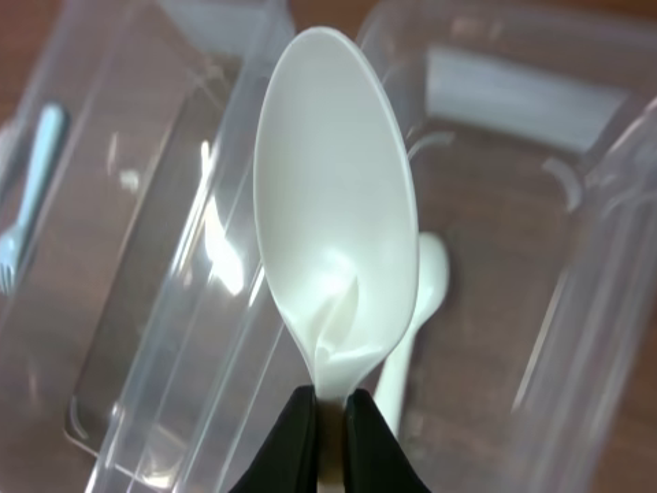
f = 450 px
Of the point at x=457, y=132 and the point at x=6, y=440, the one with the larger depth is the point at x=6, y=440.
The Euclidean distance from the point at x=475, y=452 to the point at x=457, y=132 measures 18.4 centimeters.
Looking through the camera, the point at x=468, y=425 is about 24.1 centimeters away.
A straight line from the point at x=468, y=425 to the point at x=6, y=440 would be 32.8 centimeters long.
The depth of the point at x=210, y=301 is 29.9 centimeters.
